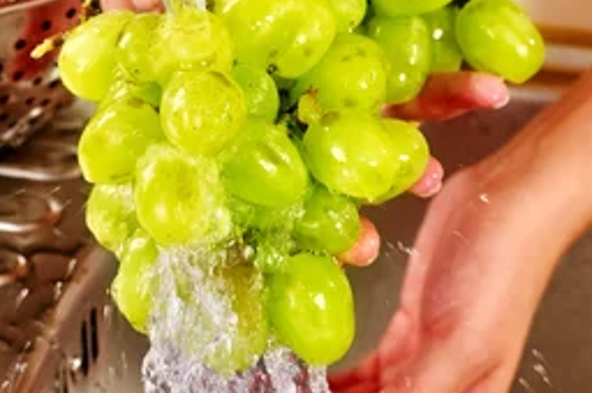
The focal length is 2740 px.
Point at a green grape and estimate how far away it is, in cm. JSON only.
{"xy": [241, 320], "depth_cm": 81.3}
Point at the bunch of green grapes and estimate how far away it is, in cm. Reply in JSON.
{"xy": [301, 75], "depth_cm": 80.0}
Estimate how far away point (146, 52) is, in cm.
78.3
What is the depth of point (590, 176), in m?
0.940
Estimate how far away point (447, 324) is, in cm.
92.1
